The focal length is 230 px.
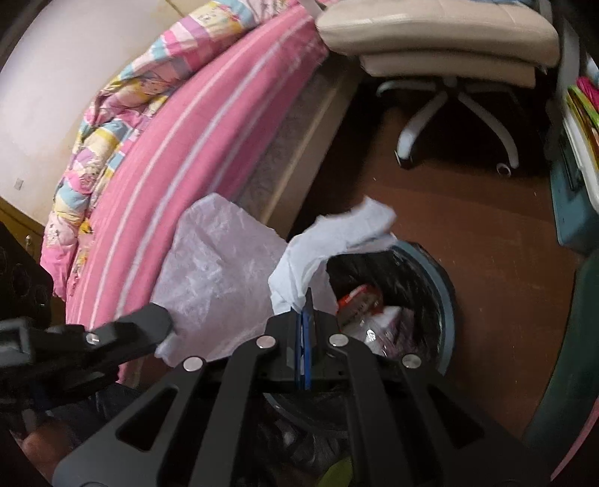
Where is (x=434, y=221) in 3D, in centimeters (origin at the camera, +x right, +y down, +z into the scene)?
(35.0, -5.1, 53.2)

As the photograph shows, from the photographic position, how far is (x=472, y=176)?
506 mm

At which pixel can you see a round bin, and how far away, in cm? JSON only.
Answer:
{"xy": [447, 295], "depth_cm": 21.3}

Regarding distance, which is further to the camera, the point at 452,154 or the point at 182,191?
the point at 452,154

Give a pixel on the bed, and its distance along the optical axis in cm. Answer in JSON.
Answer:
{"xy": [210, 123], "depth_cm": 35.1}

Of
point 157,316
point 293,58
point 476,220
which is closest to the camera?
point 157,316

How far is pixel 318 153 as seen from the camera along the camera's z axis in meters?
0.542

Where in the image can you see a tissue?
(318, 254)

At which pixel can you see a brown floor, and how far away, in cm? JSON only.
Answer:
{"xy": [467, 232], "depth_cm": 47.6}

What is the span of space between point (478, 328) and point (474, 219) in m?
0.275

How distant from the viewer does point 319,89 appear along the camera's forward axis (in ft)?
1.669

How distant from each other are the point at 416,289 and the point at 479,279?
301 mm

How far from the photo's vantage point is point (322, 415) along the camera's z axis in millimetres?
235

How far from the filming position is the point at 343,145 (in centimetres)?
78.1

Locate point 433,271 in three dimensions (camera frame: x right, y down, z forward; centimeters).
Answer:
(15.1, 3.4, 23.1)

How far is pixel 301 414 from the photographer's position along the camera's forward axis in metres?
0.232

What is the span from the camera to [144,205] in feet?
1.032

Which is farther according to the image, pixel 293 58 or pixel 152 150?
pixel 293 58

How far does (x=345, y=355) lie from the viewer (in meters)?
0.072

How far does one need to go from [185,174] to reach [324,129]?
0.370 m

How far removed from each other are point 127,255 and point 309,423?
0.361m

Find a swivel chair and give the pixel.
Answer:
(446, 39)
